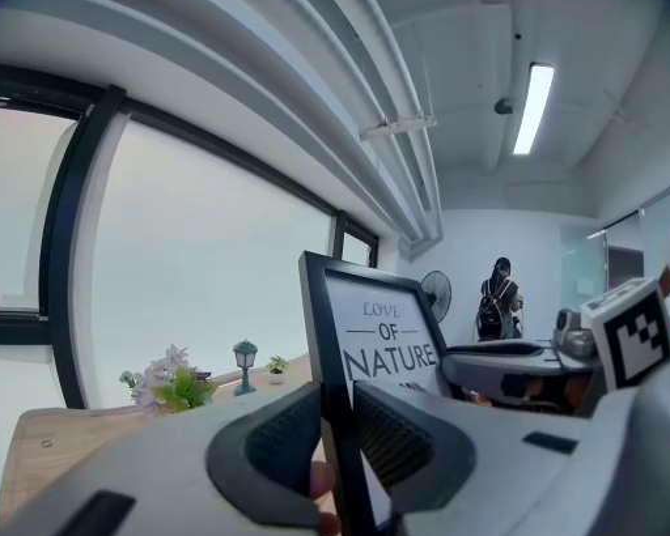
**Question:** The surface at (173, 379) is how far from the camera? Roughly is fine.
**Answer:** 29 centimeters

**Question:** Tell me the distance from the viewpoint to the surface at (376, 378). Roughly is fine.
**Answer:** 12 centimeters

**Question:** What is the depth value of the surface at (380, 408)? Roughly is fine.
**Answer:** 8 centimeters

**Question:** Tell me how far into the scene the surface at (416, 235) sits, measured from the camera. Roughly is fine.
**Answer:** 285 centimeters

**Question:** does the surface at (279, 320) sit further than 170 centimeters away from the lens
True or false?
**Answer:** false

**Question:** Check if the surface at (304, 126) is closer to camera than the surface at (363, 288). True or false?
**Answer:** false

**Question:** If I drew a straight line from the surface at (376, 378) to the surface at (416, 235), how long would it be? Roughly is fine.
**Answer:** 304 centimeters

